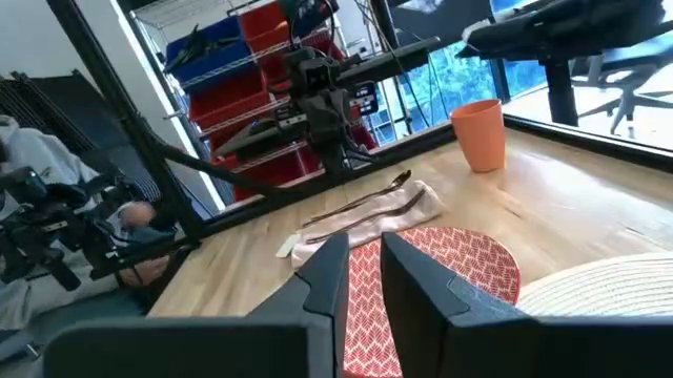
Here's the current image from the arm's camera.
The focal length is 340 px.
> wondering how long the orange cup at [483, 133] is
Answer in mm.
122
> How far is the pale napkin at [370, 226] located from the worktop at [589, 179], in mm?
290
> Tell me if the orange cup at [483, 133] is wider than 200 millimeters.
no
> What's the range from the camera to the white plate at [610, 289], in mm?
272
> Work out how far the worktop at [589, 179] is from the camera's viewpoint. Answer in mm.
420
